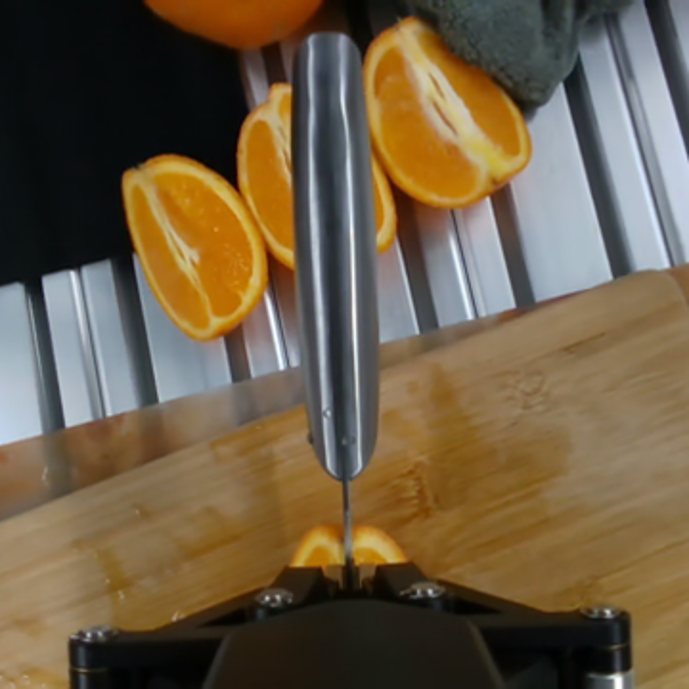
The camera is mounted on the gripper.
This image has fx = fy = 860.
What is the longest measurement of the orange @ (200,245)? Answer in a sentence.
I'd say 7.3 cm.
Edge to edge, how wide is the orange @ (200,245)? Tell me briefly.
Maybe 4.7 cm.
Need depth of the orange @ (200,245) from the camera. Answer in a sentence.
It's about 33.5 cm away.
